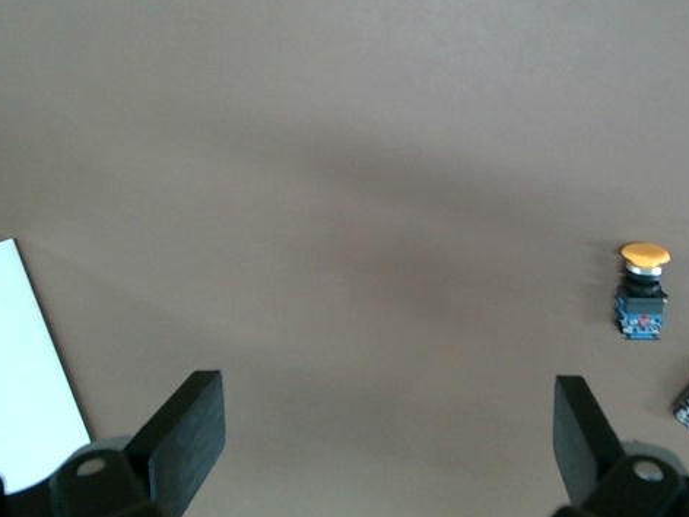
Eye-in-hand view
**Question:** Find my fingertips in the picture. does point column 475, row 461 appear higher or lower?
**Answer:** In the picture, point column 475, row 461 appears lower than the fingertips.

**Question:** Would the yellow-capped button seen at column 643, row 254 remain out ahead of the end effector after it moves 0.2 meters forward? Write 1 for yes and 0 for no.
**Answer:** 1

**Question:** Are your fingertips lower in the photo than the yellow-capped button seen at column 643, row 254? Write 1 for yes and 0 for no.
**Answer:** 1.

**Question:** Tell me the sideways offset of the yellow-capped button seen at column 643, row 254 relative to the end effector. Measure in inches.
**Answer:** The arm's lateral step to align the jaws with the yellow-capped button seen at column 643, row 254 is 7.7 inches right.

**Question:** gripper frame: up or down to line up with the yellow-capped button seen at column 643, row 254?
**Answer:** In the gripper frame, the vertical direction toward the yellow-capped button seen at column 643, row 254 is down.

